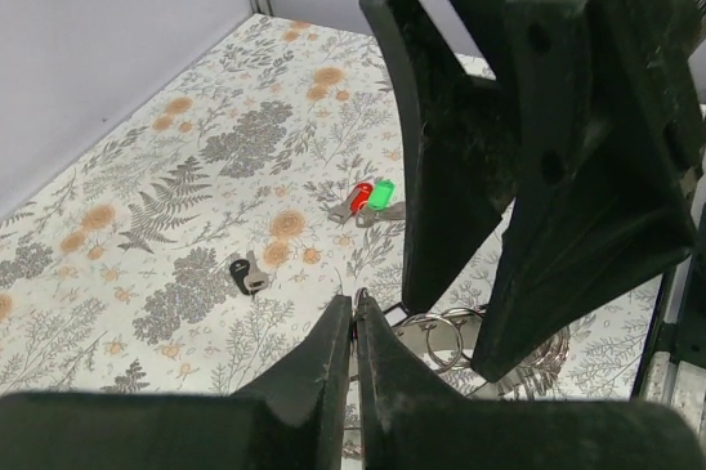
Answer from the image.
> if the hand moves 0.54 meters straight ahead, does it still fall short of the key located at <255, 280>
nope
> Give the horizontal offset in the image from the fingertips to the key located at <255, 280>.
0.102 meters left
